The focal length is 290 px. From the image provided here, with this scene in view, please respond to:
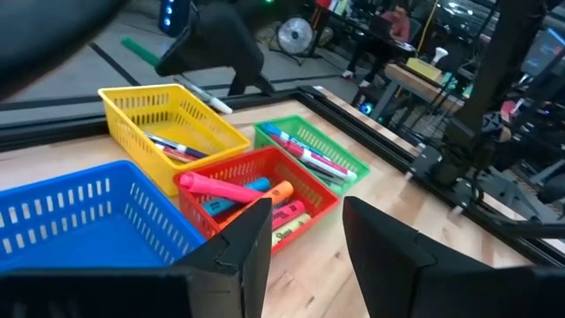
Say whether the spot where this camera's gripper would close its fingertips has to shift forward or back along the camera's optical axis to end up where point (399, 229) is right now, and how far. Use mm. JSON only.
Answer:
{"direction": "back", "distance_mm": 32}

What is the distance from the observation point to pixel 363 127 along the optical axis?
0.66m

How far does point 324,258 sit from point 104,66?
2468 mm

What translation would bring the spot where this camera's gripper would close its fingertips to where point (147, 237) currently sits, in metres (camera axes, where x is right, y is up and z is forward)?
(-0.132, -0.048, 0.144)

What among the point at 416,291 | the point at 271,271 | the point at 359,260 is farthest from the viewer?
the point at 271,271

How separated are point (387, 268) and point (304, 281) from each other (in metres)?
0.24

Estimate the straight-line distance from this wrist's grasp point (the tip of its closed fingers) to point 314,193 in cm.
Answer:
23.8

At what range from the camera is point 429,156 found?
644 millimetres

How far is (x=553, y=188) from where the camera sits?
2.28 metres

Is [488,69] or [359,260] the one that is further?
[488,69]

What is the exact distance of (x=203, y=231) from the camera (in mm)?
248

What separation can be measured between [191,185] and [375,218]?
203 mm

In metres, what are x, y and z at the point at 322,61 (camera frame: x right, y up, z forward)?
(0.632, 1.656, 4.713)

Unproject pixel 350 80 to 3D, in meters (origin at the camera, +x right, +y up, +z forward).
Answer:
(1.004, 1.237, 4.364)

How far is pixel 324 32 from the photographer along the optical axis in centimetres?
455.9

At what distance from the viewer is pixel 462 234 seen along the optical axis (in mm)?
486

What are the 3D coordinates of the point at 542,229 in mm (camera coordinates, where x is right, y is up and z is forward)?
(440, -115, 482)

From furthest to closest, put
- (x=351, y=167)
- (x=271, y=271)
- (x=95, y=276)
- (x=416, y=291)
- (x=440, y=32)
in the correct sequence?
(x=440, y=32) > (x=351, y=167) > (x=271, y=271) > (x=416, y=291) > (x=95, y=276)

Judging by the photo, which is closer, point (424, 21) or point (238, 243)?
point (238, 243)

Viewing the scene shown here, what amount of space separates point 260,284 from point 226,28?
201mm

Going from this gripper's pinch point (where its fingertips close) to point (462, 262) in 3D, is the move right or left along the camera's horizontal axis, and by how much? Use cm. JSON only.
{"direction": "right", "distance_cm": 2.7}

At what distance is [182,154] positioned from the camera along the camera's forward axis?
14.13 inches

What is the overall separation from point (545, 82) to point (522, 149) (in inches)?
25.99

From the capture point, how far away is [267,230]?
0.09 metres

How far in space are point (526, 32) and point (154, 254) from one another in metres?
0.53

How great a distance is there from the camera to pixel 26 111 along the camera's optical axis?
1507mm
